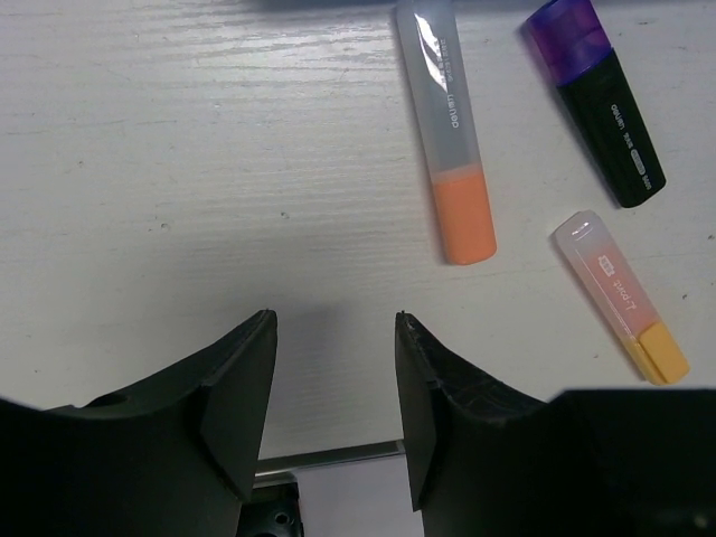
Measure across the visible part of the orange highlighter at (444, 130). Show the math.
Real size ≈ 2.3 cm
Opposite edges: (420, 135), (473, 125)
Size in pixels = √((473 − 420)² + (135 − 125)²) = 54 px
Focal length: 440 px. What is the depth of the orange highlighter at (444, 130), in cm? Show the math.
Distance = focal length × real size ÷ size in pixels = 440 × 2.3 ÷ 54 = 18.7 cm
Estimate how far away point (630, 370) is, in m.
0.26
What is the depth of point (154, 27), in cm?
17.7
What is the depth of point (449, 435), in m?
0.07
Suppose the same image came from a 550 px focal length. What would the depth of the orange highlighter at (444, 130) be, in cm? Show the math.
Distance = focal length × real size ÷ size in pixels = 550 × 2.3 ÷ 54 = 23.4 cm
